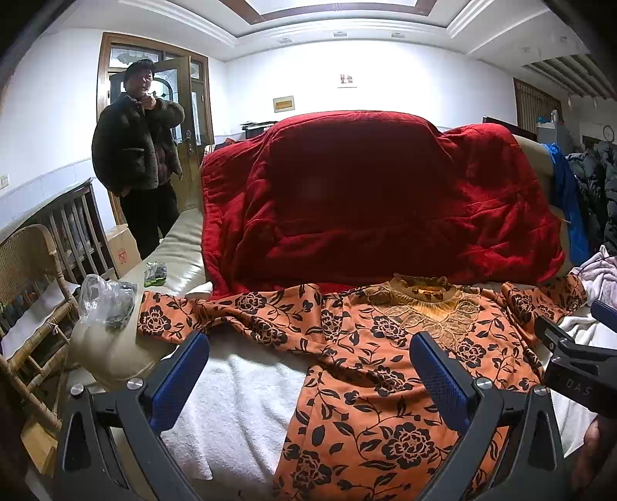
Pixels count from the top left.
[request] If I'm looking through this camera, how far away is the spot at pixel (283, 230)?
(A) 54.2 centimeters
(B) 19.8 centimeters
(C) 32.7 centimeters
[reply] A
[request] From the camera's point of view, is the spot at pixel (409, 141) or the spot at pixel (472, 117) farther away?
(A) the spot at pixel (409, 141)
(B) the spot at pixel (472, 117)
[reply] B
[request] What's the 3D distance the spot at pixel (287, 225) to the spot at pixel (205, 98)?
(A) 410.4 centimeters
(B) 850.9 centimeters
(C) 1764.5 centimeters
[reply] A
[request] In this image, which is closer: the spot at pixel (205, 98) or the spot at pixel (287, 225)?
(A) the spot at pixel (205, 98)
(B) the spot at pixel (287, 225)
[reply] B
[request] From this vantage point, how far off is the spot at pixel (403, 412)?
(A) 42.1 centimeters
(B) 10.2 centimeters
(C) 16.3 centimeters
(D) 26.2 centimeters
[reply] D
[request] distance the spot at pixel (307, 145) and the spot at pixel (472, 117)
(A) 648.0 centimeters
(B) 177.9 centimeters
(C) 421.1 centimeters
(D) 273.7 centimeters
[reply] C
